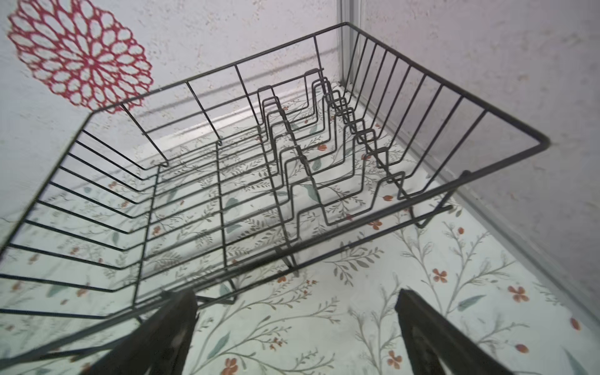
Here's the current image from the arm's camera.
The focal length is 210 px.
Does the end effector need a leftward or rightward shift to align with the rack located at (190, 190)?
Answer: left
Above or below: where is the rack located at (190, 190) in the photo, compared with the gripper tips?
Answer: above
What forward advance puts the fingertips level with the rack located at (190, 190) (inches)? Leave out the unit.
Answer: 9.9
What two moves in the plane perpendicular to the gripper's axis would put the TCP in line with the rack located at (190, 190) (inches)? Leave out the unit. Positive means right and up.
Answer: [-7.0, -3.4]
